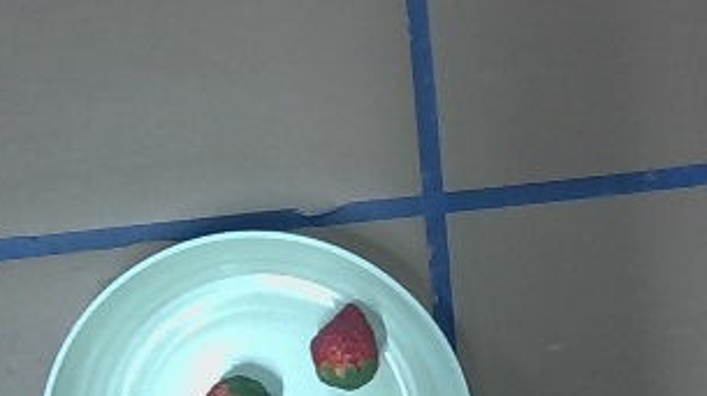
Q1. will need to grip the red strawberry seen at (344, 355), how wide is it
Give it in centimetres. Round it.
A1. Approximately 3 cm

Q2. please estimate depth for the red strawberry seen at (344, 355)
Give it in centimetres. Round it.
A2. Approximately 48 cm

